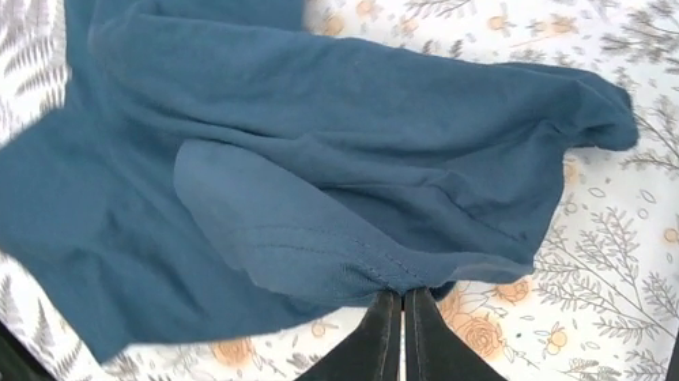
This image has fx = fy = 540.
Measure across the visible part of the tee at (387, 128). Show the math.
True span ≈ 41.6 cm
Endpoints: (27, 128), (636, 128)
Span in the image = 636 − 27 = 609 px
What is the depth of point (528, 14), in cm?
34.6
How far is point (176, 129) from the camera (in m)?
0.342
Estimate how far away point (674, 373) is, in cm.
30.8
